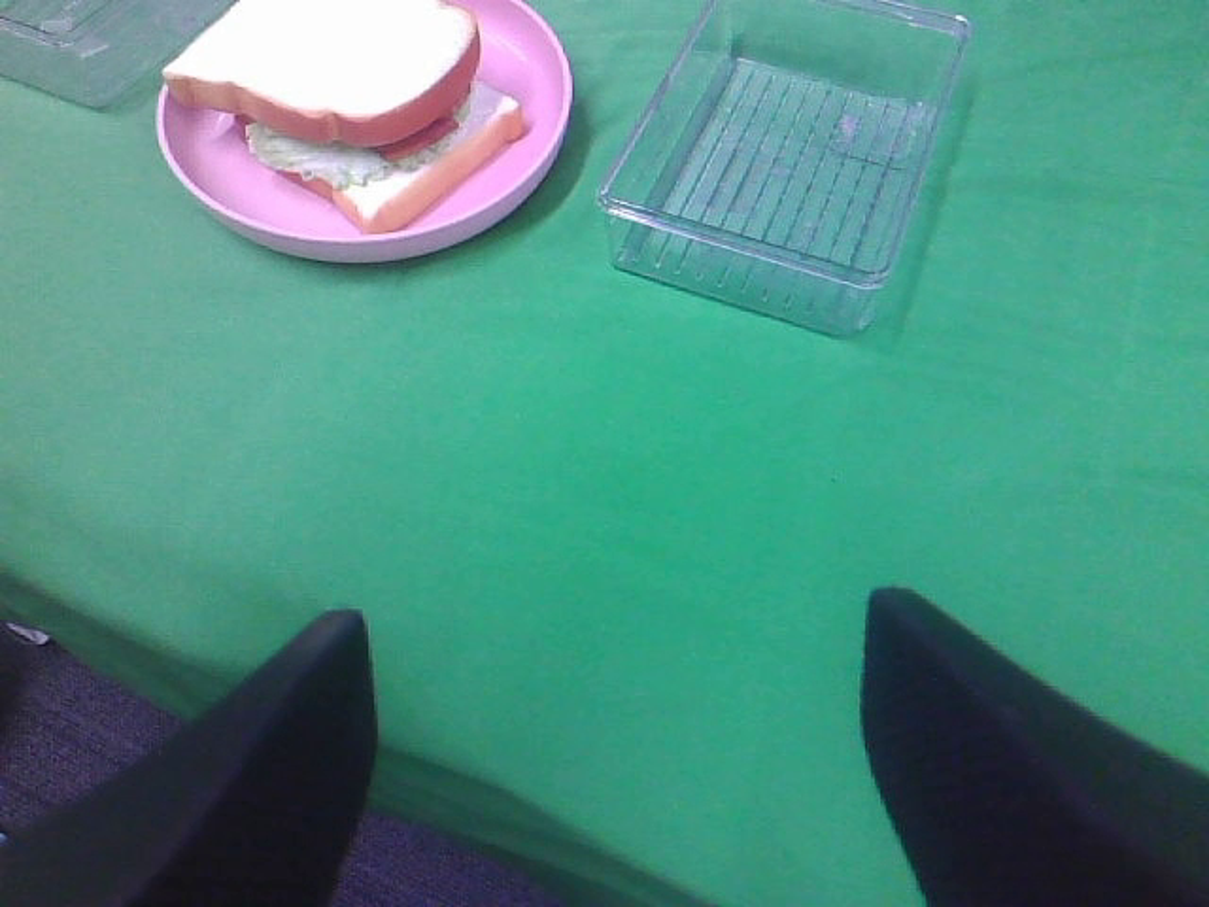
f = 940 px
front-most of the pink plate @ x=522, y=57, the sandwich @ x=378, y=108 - The sandwich
